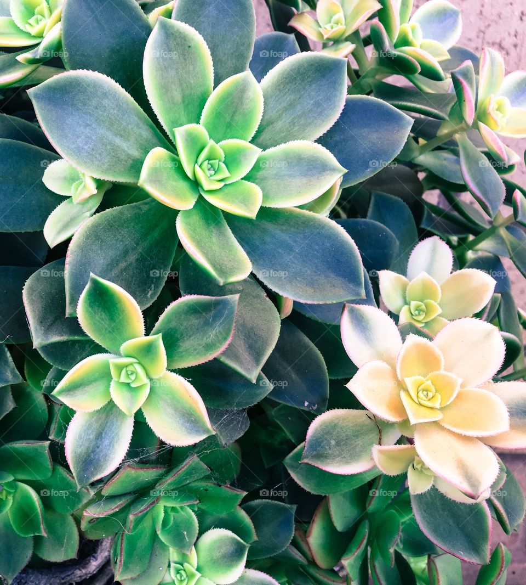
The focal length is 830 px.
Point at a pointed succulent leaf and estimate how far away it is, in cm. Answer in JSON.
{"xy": [88, 115], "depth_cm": 38.3}
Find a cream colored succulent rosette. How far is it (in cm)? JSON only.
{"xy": [434, 288], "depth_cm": 48.3}
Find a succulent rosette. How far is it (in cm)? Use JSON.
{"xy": [135, 377], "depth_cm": 39.4}
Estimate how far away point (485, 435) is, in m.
0.395
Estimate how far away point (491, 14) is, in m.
0.706
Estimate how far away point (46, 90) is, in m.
0.369
